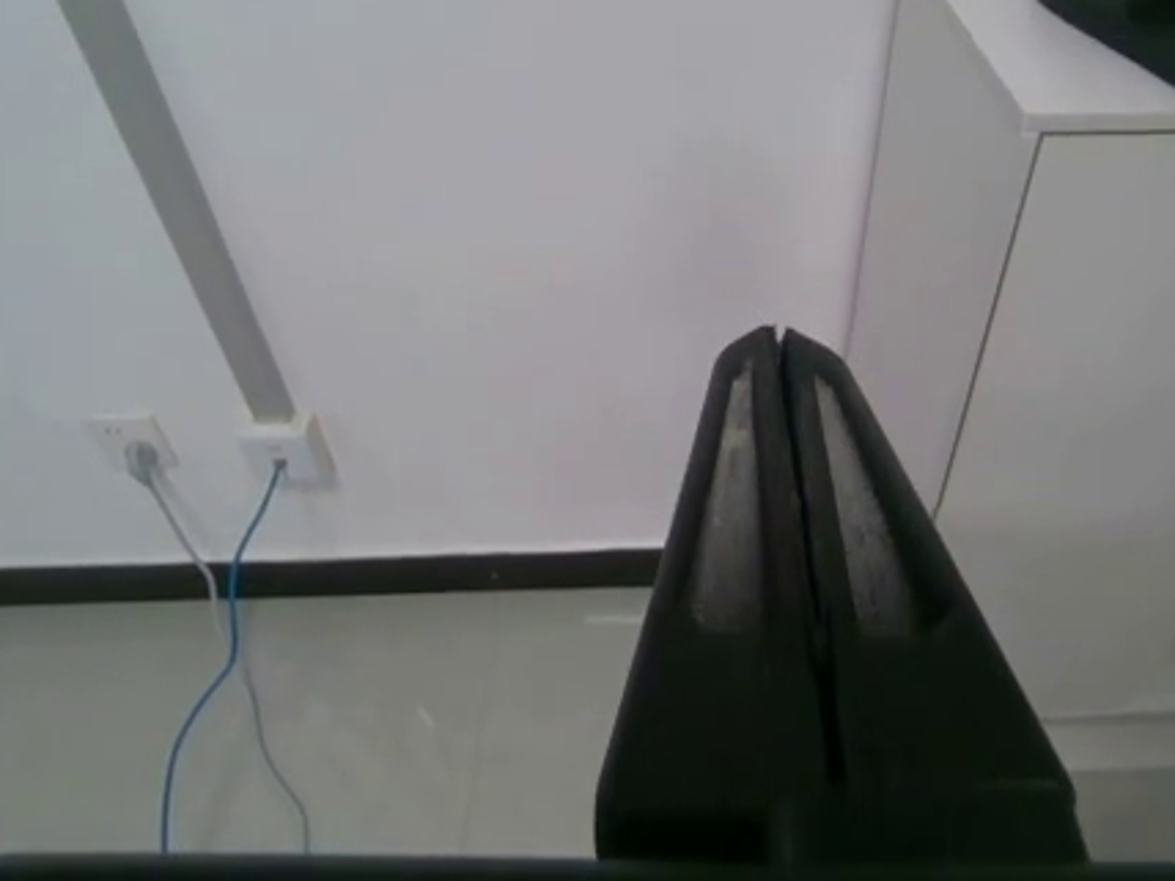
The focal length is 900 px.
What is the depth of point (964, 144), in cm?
43.8
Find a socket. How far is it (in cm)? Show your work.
Location: (273, 440)
Edge pixels: (250, 463), (325, 446)
Size in the image = sqrt((325 - 250)^2 + (463 - 446)^2) = 77 px
Actual size: about 6.4 cm
Depth = focal length * actual size / size in the image = 900 * 6.4 / 77 = 74.8 cm
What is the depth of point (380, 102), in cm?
57.3
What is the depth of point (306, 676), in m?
0.85
